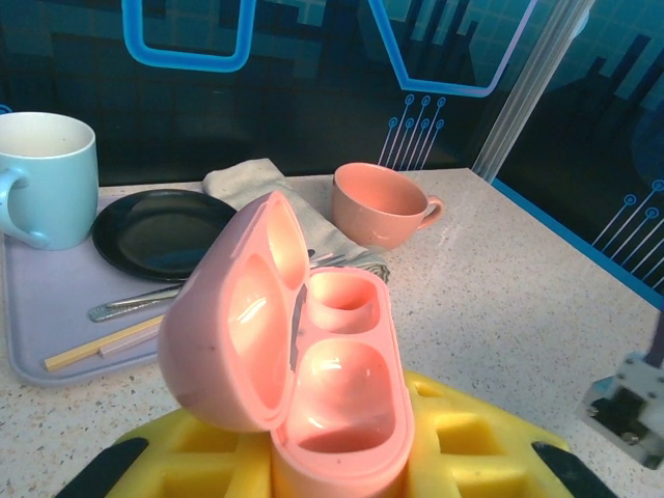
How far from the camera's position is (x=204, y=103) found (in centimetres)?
47.8

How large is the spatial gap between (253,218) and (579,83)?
2.615 feet

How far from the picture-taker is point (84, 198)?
0.36 m

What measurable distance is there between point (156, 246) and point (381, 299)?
0.36m

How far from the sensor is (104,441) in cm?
26.5

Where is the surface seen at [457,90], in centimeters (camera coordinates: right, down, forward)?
(21.1, -26.6, 67.7)

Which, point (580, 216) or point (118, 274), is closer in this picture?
point (118, 274)

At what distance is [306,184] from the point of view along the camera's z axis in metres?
0.60

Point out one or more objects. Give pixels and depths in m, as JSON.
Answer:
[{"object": "pink charging case", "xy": [332, 385], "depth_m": 0.070}, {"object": "lilac tray", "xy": [42, 332], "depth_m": 0.308}]

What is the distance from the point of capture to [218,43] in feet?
1.46

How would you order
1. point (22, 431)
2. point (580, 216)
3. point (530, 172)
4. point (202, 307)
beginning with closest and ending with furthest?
point (202, 307) → point (22, 431) → point (580, 216) → point (530, 172)

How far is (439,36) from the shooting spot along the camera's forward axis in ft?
1.93

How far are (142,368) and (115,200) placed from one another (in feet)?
0.76

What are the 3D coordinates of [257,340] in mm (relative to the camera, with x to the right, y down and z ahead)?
(-12, 15, 67)

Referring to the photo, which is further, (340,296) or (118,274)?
(118,274)

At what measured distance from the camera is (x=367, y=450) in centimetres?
6.0

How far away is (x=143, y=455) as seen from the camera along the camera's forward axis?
0.201 feet

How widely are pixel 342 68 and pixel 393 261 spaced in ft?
0.88
